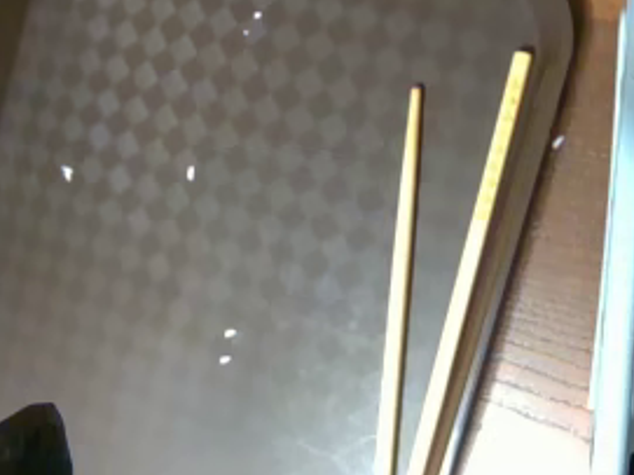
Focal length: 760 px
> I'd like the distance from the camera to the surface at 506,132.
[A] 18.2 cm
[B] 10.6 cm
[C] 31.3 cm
C
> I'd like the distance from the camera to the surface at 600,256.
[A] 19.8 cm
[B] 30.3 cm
B
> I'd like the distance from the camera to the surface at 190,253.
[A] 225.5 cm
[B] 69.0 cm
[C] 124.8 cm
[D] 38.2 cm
D
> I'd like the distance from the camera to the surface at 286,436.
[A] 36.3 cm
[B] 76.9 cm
A
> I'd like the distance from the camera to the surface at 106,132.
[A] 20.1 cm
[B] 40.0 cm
B
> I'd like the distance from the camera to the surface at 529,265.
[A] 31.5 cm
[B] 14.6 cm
A
